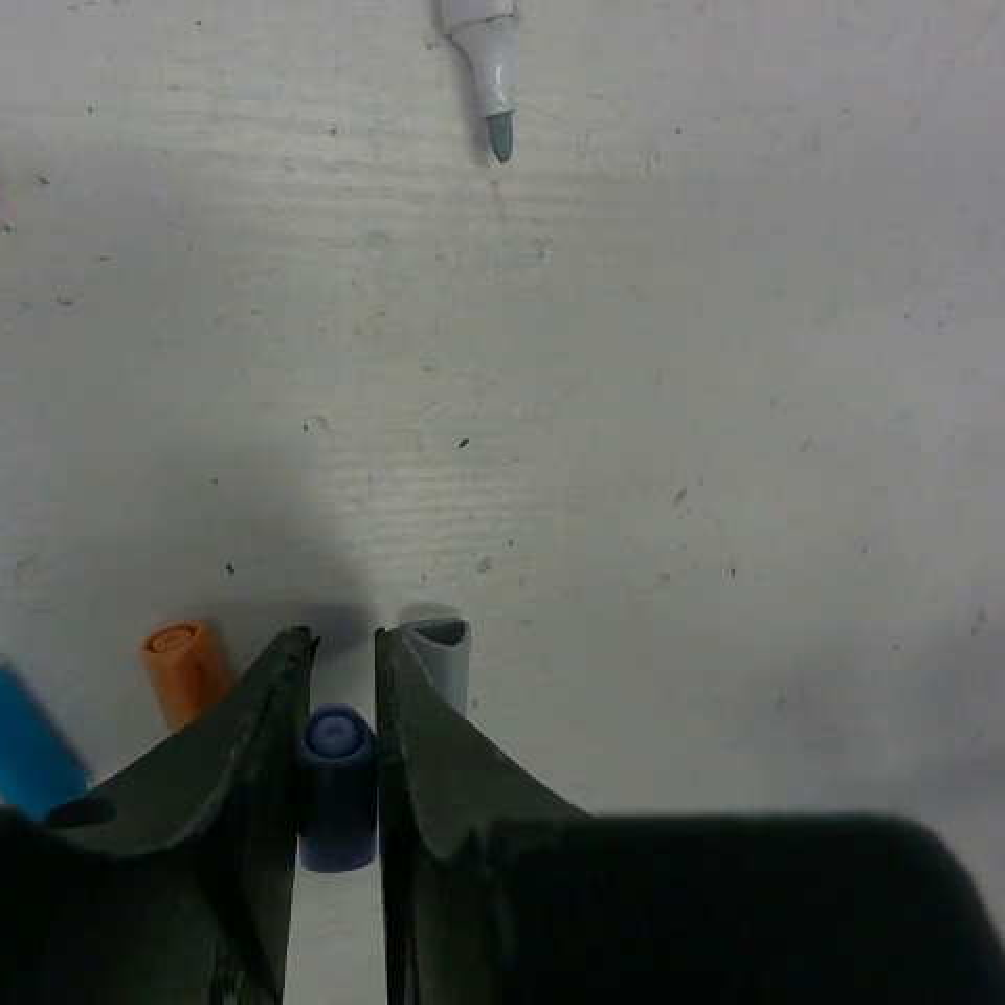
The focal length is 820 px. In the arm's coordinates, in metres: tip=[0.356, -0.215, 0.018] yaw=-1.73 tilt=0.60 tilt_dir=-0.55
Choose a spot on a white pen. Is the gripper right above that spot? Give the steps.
White pen: pixel (472, 32)
Going straight down, the gripper lands at: (343, 623)
Error right in the picture ≈ 0.021 m
Error up in the picture ≈ 0.102 m
Picture right, in the arm's axes = (cos(yaw), sin(yaw)) = (cos(-1.73), sin(-1.73)) = (-0.159, -0.987)
Picture up, in the arm's axes = (-sin(yaw), cos(yaw)) = (0.987, -0.159)
Move = error right × picture right + error up × picture up = 0.021 × (-0.159, -0.987) + 0.102 × (0.987, -0.159) = (0.097, -0.037) m
Target = tip + move = (0.356, -0.215) + (0.097, -0.037) = (0.453, -0.252) m
Length of the move = √(0.097² + (-0.037)²) = 0.104 m
Lined up (within 0.02 m)? 0.104 ≥ 0.02, so no
